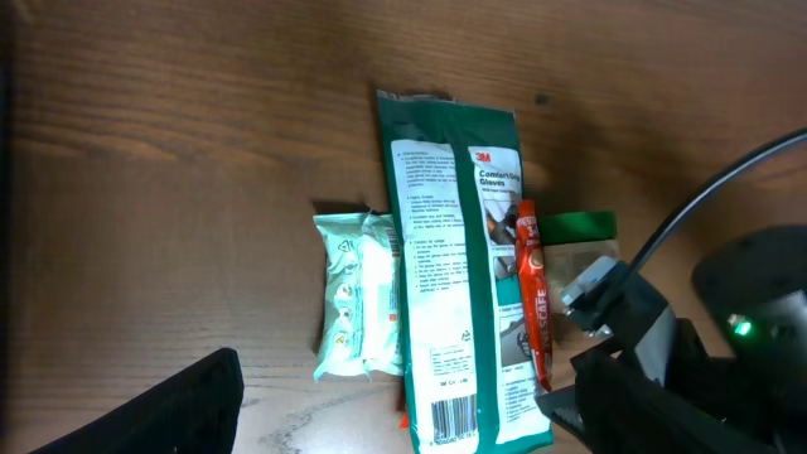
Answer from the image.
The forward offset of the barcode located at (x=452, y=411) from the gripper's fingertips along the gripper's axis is 13.3 centimeters.
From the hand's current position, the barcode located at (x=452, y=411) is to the right.
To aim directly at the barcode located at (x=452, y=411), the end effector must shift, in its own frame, down.
